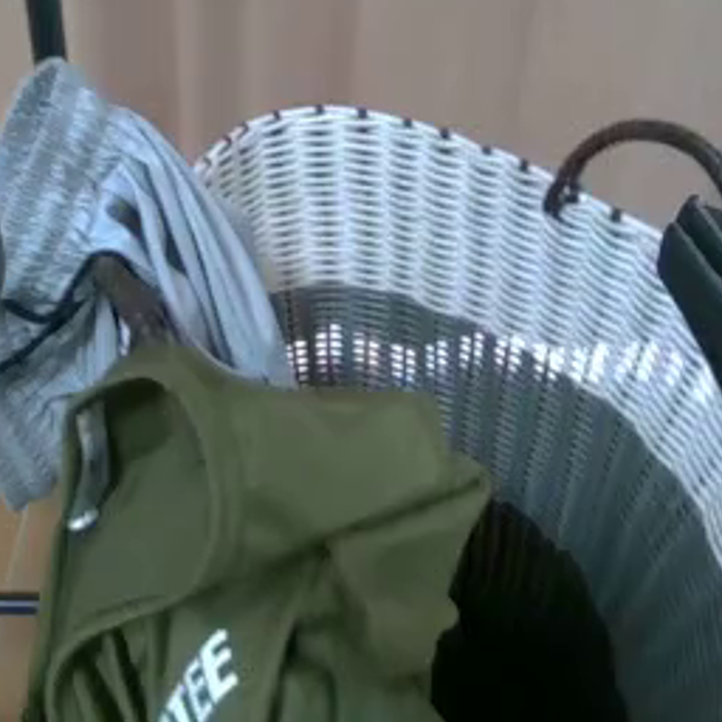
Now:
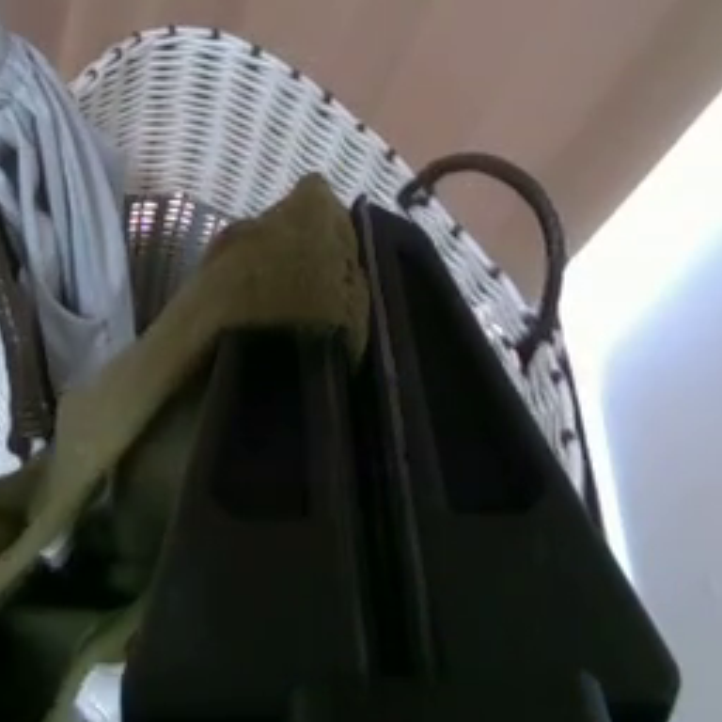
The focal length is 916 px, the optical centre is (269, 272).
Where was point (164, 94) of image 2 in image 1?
[284, 181]
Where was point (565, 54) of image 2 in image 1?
[687, 73]
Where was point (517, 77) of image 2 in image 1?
[644, 111]
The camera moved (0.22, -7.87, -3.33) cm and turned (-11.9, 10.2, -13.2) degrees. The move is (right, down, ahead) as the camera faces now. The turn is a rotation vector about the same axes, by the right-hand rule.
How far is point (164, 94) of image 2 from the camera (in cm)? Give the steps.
In image 1: (284, 181)
Lens distortion: small
Without the rotation = (284, 181) rotated by (11.9, -10.2, 13.2) degrees = (162, -32)
Disparity in y = -32 - 94 = -126 px
Pixels from centre = -32 - 272 = -304 px
Depth = (focal length × move down - pixels from centre × move ahead) / disparity = (916 × (-7.87) - (-304) × (-3.33)) / (-126) = (-7208.92 - 1012.32) / (-126) = -8221.24 / (-126) = 65.2 cm
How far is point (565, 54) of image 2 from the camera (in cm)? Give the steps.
In image 1: (687, 73)
Lens distortion: small
Without the rotation = (687, 73) rotated by (11.9, -10.2, 13.2) degrees = (576, -32)
Disparity in y = -32 - 54 = -86 px
Pixels from centre = -32 - 272 = -304 px
Depth = (focal length × move down - pixels from centre × move ahead) / disparity = (916 × (-7.87) - (-304) × (-3.33)) / (-86) = (-7208.92 - 1012.32) / (-86) = -8221.24 / (-86) = 95.6 cm
